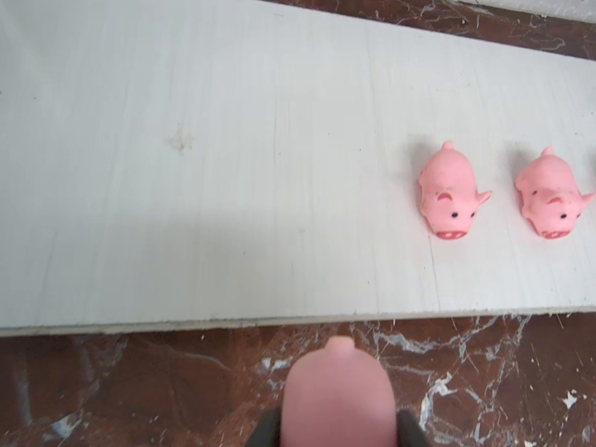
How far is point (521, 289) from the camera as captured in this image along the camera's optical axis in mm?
181

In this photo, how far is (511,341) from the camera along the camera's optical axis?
0.235 meters

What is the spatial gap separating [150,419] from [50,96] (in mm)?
170

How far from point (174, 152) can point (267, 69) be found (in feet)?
0.254

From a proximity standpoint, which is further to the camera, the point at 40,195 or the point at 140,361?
the point at 140,361

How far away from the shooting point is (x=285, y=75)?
218 mm

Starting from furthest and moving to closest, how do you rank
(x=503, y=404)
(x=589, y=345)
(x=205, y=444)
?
(x=589, y=345)
(x=503, y=404)
(x=205, y=444)

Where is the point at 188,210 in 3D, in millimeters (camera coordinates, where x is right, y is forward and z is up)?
(-53, 178, 6)

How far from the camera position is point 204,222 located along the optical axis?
0.176 meters

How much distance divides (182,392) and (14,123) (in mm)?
156

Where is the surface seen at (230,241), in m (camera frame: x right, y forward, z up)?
(-0.032, 0.173, -0.009)

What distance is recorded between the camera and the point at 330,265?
174 millimetres

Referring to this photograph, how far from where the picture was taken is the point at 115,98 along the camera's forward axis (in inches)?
7.76

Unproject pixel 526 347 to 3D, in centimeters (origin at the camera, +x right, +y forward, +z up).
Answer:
(17.7, 23.4, -8.9)

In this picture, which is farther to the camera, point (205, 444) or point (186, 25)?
point (186, 25)

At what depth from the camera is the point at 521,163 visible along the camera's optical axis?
0.708ft

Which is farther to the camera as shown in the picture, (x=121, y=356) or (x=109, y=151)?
(x=121, y=356)

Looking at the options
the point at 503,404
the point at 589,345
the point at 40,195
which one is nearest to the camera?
the point at 40,195

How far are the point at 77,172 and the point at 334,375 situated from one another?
16.2cm

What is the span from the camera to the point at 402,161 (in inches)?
8.03

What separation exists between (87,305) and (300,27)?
0.198m

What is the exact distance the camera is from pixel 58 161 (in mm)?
181

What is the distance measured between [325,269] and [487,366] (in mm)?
156
